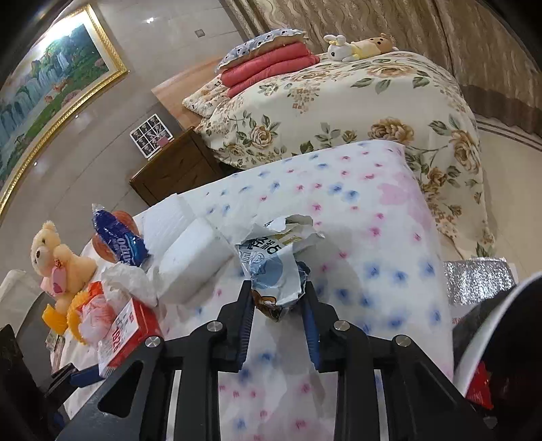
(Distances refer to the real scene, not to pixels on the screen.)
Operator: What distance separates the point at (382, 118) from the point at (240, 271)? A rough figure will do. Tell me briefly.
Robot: About 64 cm apart.
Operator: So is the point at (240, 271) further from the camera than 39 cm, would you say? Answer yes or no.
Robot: No
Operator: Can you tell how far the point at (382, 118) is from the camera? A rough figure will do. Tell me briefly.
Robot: It's roughly 52 cm from the lens.
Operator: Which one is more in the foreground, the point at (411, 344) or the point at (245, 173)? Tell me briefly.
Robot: That's the point at (411, 344).
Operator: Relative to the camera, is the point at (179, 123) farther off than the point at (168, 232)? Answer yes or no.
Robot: Yes
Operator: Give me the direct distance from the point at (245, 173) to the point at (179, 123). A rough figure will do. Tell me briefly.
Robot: Straight line: 133 cm.
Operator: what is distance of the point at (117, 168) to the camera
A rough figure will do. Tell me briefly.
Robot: It's about 113 cm away.
